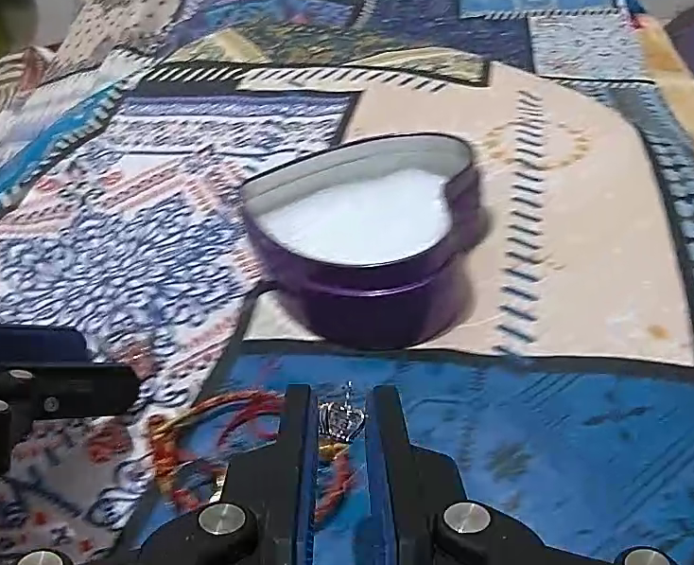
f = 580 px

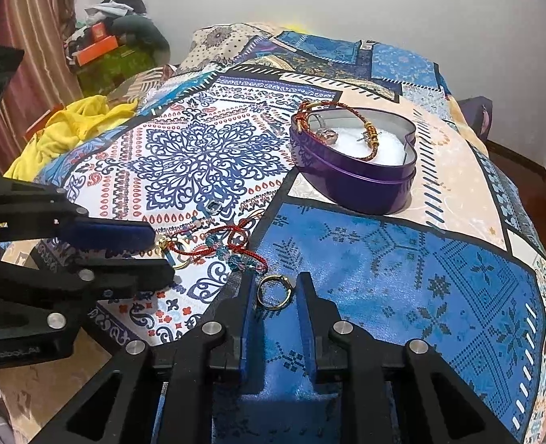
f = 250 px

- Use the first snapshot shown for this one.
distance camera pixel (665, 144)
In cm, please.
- Pixel (665, 144) sits about 29.0 cm away.
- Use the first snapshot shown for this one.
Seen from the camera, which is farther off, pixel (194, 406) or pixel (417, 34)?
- Pixel (417, 34) is further away.
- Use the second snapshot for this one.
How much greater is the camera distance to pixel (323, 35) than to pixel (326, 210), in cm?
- About 94.3 cm further away.
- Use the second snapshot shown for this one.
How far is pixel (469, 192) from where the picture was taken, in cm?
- The depth is 15.1 cm.
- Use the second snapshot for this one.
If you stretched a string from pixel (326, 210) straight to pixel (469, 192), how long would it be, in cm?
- The distance is about 12.4 cm.
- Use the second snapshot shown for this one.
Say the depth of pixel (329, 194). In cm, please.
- 15.6 cm from the camera.
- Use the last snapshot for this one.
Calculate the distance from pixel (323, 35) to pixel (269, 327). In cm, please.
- They're about 150.4 cm apart.
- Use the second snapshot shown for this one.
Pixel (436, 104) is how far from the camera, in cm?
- That's 45.3 cm.
